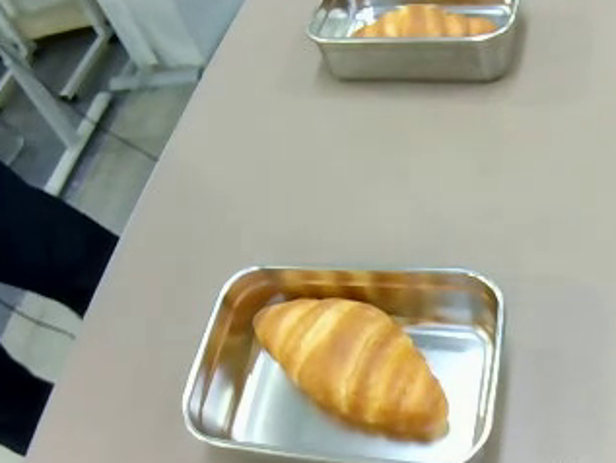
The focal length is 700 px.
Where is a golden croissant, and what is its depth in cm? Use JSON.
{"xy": [341, 349], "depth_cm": 42.2}
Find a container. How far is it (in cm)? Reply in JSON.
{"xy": [241, 403], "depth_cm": 46.7}
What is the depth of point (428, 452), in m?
0.418
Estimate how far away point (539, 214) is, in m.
0.494
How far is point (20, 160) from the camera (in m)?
2.202
